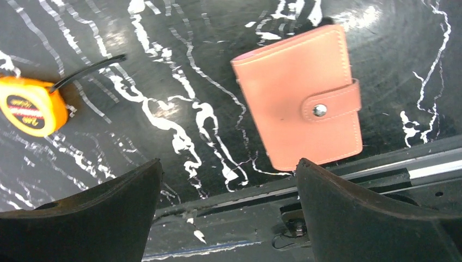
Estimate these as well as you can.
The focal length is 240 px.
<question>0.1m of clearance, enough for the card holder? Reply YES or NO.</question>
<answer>YES</answer>
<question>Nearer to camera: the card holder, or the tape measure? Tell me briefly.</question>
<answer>That would be the card holder.</answer>
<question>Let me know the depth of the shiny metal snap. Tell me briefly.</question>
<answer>It's about 0.171m away.</answer>
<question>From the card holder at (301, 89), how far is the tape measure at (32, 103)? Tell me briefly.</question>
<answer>Roughly 0.244m.</answer>
